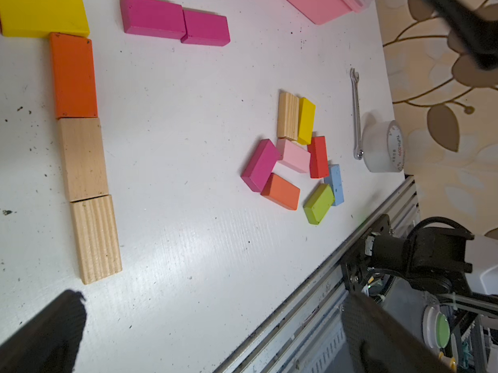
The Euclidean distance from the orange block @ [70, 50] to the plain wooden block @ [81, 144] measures 2.7 inches.
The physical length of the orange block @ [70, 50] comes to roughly 2.4 inches.
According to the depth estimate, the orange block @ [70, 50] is 8.2 inches from the camera.
